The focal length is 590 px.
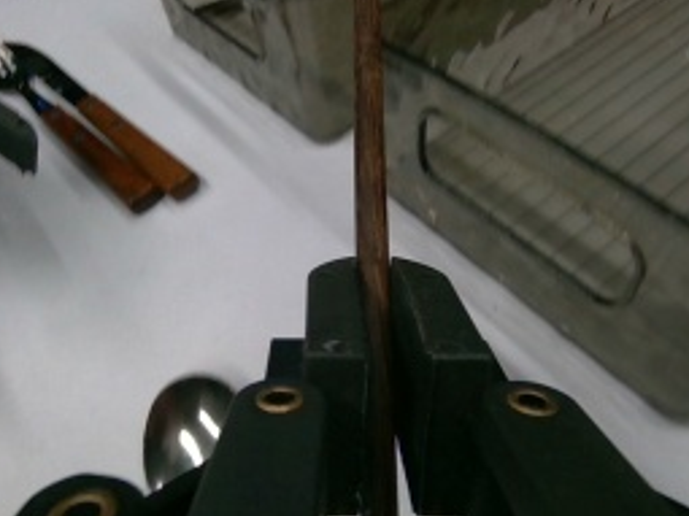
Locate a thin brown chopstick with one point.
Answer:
[368, 101]

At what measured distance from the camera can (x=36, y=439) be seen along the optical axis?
203 millimetres

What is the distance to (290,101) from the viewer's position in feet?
0.884

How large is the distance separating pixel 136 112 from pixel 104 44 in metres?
0.077

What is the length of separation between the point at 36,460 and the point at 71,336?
0.162 ft

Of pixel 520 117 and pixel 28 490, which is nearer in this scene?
pixel 520 117

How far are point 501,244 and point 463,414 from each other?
0.137m

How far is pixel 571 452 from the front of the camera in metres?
0.061

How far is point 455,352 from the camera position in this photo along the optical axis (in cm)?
7.4

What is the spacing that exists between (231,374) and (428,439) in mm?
147

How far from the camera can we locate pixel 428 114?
19.3 centimetres

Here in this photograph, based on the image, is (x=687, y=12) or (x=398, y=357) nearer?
(x=398, y=357)

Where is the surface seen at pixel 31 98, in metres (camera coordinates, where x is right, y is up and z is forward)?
(-0.174, 0.089, 0.316)

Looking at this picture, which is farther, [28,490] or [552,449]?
[28,490]

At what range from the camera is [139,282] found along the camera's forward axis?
241mm

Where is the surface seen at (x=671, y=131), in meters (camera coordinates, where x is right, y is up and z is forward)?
(0.139, 0.054, 0.258)

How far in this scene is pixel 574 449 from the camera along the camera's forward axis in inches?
2.44

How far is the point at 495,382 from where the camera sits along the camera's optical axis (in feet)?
0.244
